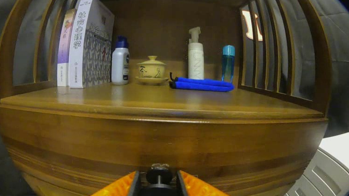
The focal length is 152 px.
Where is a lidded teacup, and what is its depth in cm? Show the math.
Position in the image: (151, 69)
Opposite edges: (138, 70), (165, 70)
Apparent size = 165 - 138 = 27 px
Actual size ≈ 6.6 cm
Depth = focal length · actual size / apparent size = 152 · 6.6 / 27 = 37.2 cm
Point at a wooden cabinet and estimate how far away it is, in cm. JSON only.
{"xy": [158, 141], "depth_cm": 15.0}
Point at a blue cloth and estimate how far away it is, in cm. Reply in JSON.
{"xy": [202, 84], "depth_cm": 32.0}
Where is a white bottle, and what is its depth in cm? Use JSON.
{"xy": [120, 61], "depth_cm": 33.6}
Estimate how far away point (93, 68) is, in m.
0.318
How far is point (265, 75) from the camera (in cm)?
31.7
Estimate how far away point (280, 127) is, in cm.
14.5
